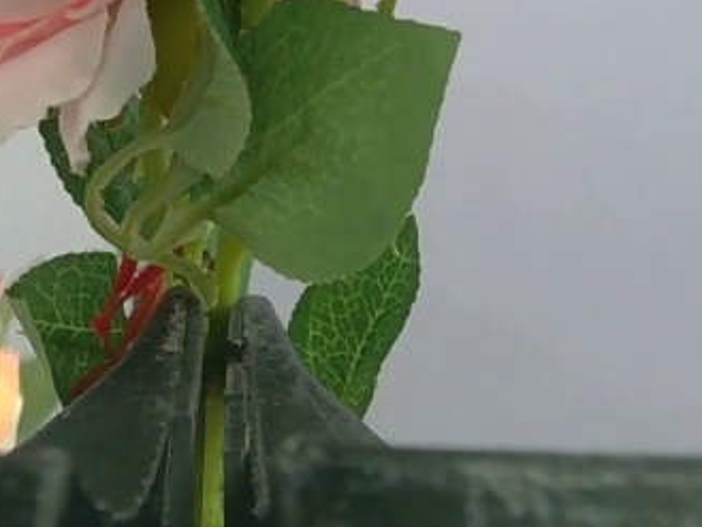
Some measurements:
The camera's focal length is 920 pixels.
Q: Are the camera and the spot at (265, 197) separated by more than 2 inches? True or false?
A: True.
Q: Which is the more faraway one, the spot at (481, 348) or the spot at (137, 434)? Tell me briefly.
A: It's the spot at (481, 348).
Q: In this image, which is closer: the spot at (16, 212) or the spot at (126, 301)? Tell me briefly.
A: It's the spot at (126, 301).
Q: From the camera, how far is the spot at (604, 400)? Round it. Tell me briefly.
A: Roughly 28 inches.
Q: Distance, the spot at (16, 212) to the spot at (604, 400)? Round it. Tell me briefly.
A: Estimated: 19 inches.
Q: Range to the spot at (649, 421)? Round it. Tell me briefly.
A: That's 27 inches.
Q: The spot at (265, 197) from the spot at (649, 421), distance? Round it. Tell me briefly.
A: Roughly 25 inches in a straight line.
